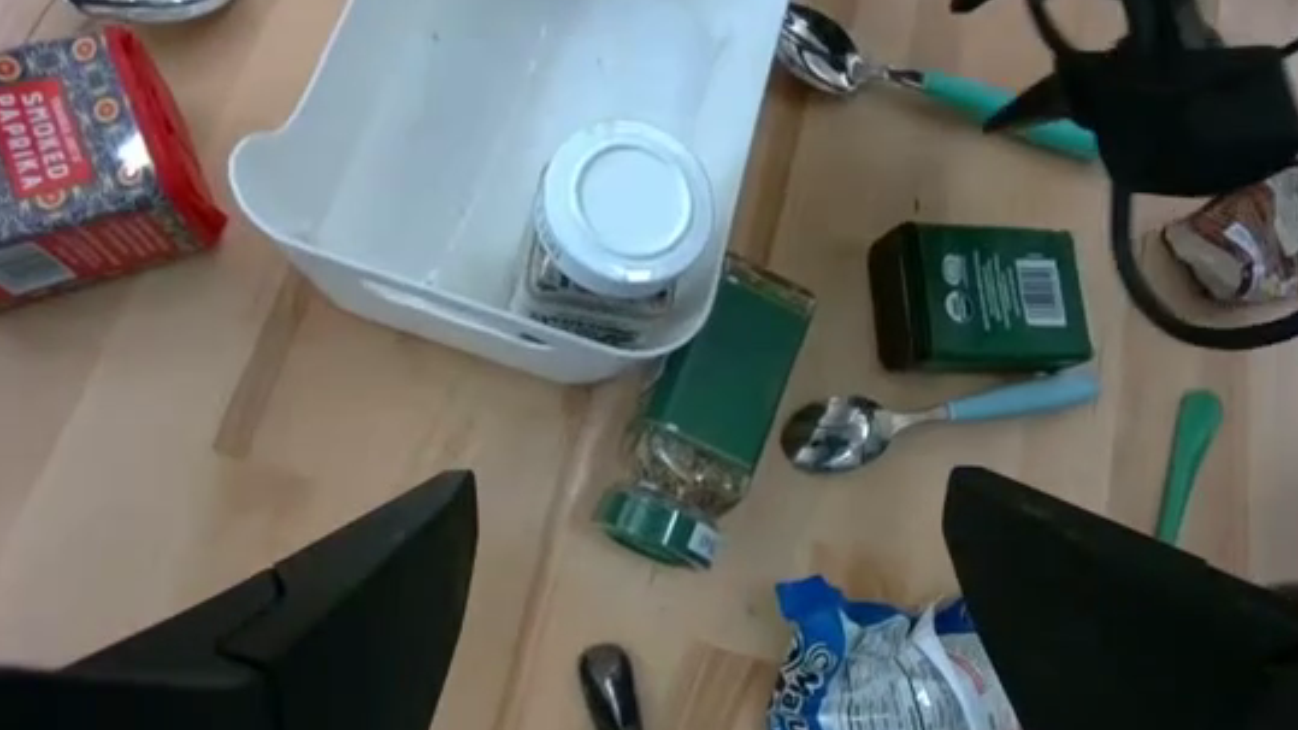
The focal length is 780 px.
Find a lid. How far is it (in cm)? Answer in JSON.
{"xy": [627, 213], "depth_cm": 19.5}
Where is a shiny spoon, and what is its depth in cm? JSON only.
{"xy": [819, 56], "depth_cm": 34.4}
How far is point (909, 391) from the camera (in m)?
0.330
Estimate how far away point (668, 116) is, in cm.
32.9
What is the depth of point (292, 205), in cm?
25.3
